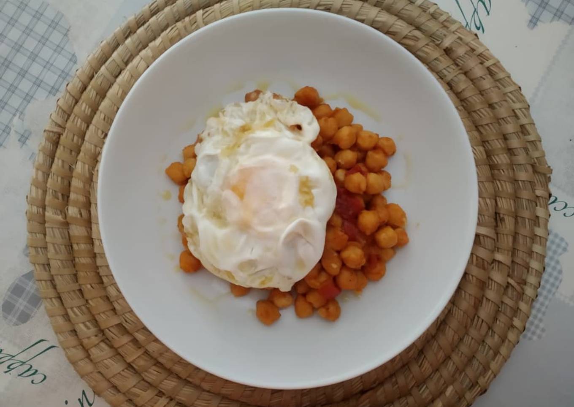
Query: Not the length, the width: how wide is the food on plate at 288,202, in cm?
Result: 13.3 centimetres or so.
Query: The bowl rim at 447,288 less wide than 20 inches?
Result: yes
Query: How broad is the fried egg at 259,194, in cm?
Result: That'd be about 8.4 centimetres.
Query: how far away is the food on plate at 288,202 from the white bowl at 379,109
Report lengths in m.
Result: approx 0.098 metres
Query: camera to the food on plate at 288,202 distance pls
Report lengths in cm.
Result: That's 42.3 centimetres.
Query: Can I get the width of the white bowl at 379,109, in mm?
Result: Somewhere near 227 millimetres.
